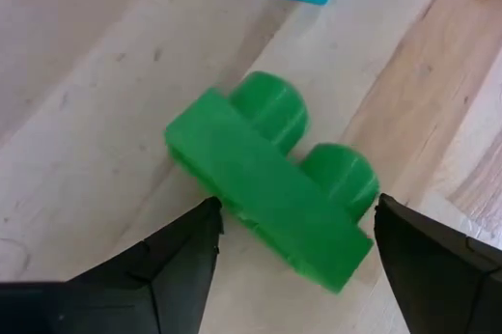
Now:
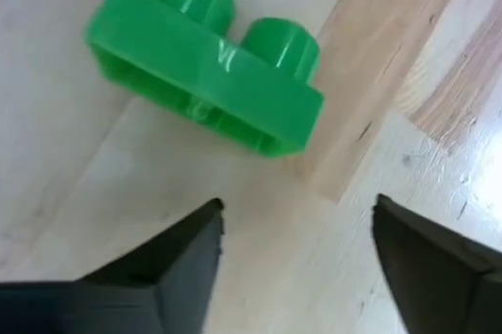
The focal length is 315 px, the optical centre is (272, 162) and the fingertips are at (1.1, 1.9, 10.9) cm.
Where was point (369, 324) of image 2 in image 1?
out of view
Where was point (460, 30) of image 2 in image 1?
[497, 109]
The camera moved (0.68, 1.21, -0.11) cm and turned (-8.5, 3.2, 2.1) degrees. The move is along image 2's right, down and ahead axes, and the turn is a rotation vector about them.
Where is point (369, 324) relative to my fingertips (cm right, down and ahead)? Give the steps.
In image 1: out of view, so can't triangulate
Depth ≈ 13.8 cm
Right of the camera = (x - centre x) · depth / focal length = (369 - 272) · 13.8 / 315 = 4.2 cm
Down from the camera = (y - centre y) · depth / focal length = (324 - 162) · 13.8 / 315 = 7.1 cm
From the fingertips = (right, down, depth) - fingertips = (4.2, 7.1, 13.8) - (1.1, 1.9, 10.9) = (3.1, 5.2, 2.9) cm
If I closed now, would that point be between the fingertips? no
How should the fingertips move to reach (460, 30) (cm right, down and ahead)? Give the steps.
In image 1: (497, 109)
Lens distortion: small
Without the rotation = (497, 109) rotated by (8.5, -3.2, -2.1) degrees = (476, 54)
Disparity in y = 54 - 30 = 24 px
Pixels from centre = 54 - 162 = -108 px
Depth = (focal length · move down - pixels from centre · move ahead) / disparity = (315 · 1.21 - (-108) · (-0.11)) / 24 = (381.15 - 11.88) / 24 = 369.27 / 24 = 15.4 cm
Right of the camera = (x - centre x) · depth / focal length = (460 - 272) · 15.4 / 315 = 9.2 cm
Down from the camera = (y - centre y) · depth / focal length = (30 - 162) · 15.4 / 315 = -6.5 cm
From the fingertips = (right, down, depth) - fingertips = (9.2, -6.5, 15.4) - (1.1, 1.9, 10.9) = (8.1, -8.4, 4.5) cm
If I closed now, would that point be between the fingertips? no
